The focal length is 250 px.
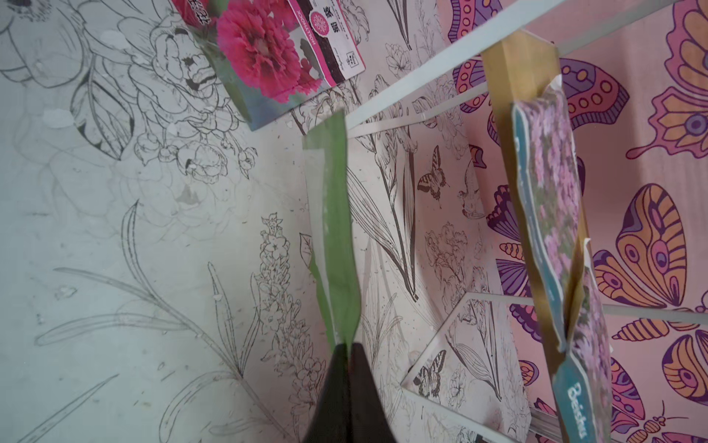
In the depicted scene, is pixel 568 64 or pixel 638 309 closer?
pixel 638 309

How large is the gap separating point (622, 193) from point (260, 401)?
1.855 ft

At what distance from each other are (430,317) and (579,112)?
38.3cm

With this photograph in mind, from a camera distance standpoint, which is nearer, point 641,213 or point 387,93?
point 387,93

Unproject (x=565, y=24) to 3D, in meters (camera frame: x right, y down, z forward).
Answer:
(0.327, -0.270, 0.372)

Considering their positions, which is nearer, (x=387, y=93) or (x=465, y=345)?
(x=387, y=93)

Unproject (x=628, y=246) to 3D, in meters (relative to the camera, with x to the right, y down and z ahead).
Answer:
(0.461, 0.043, 0.407)

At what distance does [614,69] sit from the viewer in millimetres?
354

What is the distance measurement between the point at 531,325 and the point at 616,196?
0.964 feet

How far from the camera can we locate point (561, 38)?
37.9 cm

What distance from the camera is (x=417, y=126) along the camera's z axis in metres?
0.369

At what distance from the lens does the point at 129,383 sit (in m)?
0.145

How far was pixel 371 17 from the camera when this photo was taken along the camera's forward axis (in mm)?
322

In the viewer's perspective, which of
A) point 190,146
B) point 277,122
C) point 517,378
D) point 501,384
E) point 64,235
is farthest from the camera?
point 517,378

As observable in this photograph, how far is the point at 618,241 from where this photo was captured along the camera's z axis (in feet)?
1.357

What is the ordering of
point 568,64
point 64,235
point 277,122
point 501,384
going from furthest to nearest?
point 501,384 > point 568,64 > point 277,122 > point 64,235

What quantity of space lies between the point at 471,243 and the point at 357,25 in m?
0.367

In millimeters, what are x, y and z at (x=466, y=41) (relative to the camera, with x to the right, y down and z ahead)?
(67, -93, 140)

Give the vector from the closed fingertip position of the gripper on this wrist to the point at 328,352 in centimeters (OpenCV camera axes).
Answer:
(-1.9, 6.7, 13.9)

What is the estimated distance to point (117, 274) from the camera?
145mm

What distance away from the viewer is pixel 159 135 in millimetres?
164

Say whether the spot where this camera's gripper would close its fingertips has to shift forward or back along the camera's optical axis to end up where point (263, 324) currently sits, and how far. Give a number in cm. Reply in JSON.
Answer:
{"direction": "forward", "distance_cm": 10.2}

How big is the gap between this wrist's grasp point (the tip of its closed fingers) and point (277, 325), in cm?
12.8

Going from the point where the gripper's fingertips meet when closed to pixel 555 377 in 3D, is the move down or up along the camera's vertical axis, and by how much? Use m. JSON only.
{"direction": "down", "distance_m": 0.025}

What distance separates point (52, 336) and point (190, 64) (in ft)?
0.568

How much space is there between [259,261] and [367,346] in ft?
0.492

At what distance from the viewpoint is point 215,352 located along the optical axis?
0.174m
